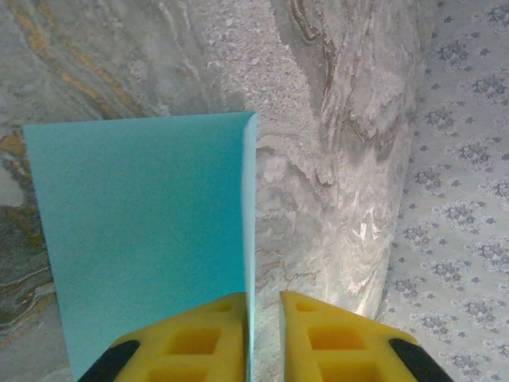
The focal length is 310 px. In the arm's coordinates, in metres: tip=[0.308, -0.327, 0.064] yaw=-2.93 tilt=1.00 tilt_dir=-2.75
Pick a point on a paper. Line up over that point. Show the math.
Paper: at (145, 199)
Going straight down, the gripper lands at: (160, 265)
Error right in the picture ≈ -0.003 m
Error up in the picture ≈ 0.027 m
Picture right, in the arm's axes = (cos(yaw), sin(yaw)) = (cos(-2.93), sin(-2.93)) = (-0.978, -0.210)
Picture up, in the arm's axes = (-sin(yaw), cos(yaw)) = (0.210, -0.978)
Move = error right × picture right + error up × picture up = -0.003 × (-0.978, -0.210) + 0.027 × (0.210, -0.978) = (0.009, -0.026) m
Goal = tip + move = (0.308, -0.327) + (0.009, -0.026) = (0.317, -0.353) m
Length of the move = √(0.009² + (-0.026)²) = 0.028 m
Lined up before the move (within 0.02 m)? 0.028 ≥ 0.02, so no
